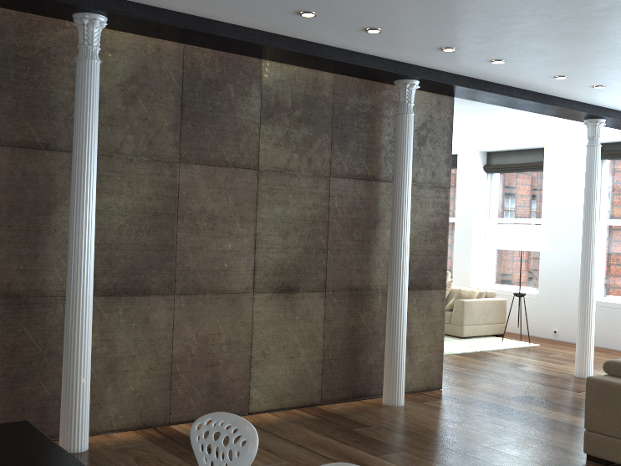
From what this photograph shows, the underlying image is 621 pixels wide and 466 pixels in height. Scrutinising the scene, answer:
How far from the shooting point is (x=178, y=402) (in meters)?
5.64

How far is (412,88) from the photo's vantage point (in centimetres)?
664

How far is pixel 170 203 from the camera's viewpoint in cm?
555

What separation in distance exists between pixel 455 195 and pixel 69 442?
9.97 m

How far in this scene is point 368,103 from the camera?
673cm

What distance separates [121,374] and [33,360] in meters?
0.66

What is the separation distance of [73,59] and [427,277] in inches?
153

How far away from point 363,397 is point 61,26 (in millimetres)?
4069

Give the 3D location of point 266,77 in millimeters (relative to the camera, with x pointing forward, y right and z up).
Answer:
(6048, -363, 1270)

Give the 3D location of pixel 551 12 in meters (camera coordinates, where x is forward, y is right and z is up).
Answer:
(4.86, 1.55, 1.42)

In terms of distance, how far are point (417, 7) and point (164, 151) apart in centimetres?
208

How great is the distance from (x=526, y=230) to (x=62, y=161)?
24.0 feet

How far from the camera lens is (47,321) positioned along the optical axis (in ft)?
16.4

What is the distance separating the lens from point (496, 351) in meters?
10.1

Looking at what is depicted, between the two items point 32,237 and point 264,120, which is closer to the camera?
point 32,237

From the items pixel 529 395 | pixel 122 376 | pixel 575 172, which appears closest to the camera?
pixel 122 376

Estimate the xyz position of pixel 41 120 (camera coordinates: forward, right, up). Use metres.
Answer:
(4.94, -1.82, 0.76)

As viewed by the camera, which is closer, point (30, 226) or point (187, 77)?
point (30, 226)

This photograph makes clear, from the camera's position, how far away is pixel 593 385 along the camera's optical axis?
5.24 m

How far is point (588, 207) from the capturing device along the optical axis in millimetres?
8450

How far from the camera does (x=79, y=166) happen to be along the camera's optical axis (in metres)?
4.83

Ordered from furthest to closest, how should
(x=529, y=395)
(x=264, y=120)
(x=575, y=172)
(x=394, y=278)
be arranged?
(x=575, y=172) → (x=529, y=395) → (x=394, y=278) → (x=264, y=120)
